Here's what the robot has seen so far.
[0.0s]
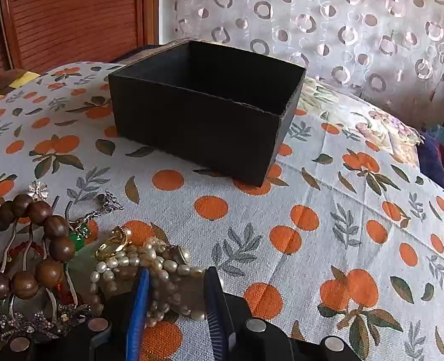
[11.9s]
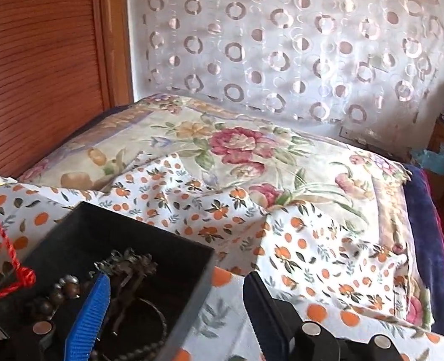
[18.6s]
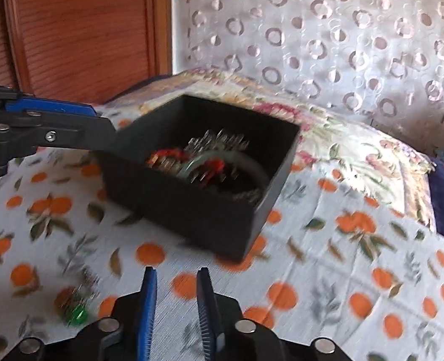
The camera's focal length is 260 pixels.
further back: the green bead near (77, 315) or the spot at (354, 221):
the spot at (354, 221)
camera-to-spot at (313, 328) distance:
13.9 centimetres
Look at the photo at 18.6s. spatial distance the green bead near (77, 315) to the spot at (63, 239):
7.1 centimetres
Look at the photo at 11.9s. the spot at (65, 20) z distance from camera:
77.6 centimetres
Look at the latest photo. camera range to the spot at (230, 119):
25.6 centimetres
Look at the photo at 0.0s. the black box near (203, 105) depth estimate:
15.5 centimetres
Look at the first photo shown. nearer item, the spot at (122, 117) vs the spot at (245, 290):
the spot at (245, 290)
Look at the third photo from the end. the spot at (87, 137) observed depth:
20.2 centimetres
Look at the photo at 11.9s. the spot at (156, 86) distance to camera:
208.9 centimetres
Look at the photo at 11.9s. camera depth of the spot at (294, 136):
113.0 centimetres
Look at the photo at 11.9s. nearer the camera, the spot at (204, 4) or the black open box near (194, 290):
the black open box near (194, 290)
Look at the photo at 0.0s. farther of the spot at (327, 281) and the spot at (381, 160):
the spot at (381, 160)
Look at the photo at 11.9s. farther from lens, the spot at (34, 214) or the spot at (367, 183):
the spot at (367, 183)
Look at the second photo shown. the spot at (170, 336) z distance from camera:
11.9 centimetres
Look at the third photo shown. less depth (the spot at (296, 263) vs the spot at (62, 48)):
the spot at (296, 263)
